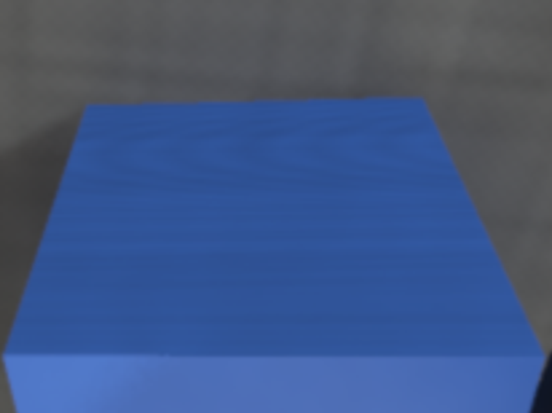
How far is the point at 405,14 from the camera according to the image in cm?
10.6

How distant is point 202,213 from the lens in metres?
0.090

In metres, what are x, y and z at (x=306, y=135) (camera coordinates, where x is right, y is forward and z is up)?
(0.004, 0.105, 0.010)

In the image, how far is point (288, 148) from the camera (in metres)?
0.102

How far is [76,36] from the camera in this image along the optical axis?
105 mm

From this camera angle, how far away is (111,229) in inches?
3.42

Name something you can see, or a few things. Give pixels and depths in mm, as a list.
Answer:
- cube [269,371]: 73 mm

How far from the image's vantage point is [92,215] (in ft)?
0.291

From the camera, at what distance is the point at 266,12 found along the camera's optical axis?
0.343 feet

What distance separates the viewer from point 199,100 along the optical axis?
112 millimetres
